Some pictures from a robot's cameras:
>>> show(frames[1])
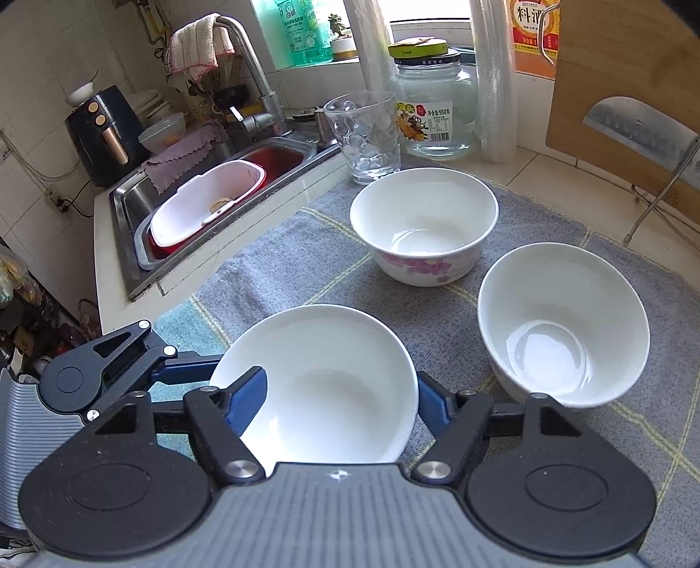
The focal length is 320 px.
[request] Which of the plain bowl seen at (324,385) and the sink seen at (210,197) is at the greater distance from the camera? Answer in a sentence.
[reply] The sink sits farther back.
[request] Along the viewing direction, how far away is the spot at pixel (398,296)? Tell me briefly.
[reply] Somewhere near 24.6 cm.
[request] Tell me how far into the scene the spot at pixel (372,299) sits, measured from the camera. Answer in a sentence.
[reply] The depth is 25.1 cm.
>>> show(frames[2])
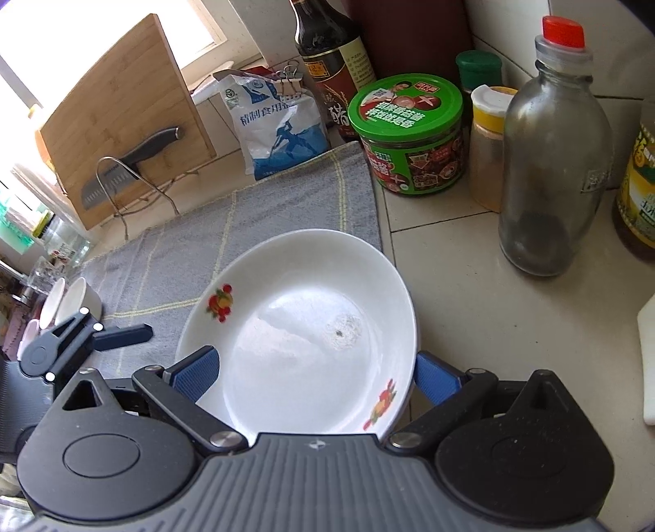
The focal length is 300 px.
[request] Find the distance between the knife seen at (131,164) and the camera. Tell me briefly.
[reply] Around 37.7 cm.
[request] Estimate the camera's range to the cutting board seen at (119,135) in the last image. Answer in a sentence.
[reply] The depth is 36.3 cm.
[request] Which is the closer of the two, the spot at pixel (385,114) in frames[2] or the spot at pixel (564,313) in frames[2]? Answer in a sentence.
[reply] That would be the spot at pixel (564,313) in frames[2].
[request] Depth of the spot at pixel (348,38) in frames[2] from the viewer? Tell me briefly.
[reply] Close to 22.7 cm.
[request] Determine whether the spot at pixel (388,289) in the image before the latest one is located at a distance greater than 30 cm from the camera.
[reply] No.
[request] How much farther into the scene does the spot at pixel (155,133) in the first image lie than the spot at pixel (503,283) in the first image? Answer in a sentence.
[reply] It's 58.8 cm deeper.
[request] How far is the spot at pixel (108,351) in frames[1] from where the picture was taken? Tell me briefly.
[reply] Around 16.1 cm.
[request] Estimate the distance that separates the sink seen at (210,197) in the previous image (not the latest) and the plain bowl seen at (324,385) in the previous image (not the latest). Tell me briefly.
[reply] roughly 51.9 cm
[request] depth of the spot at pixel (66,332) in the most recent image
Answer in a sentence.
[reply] I'd estimate 19.0 cm.
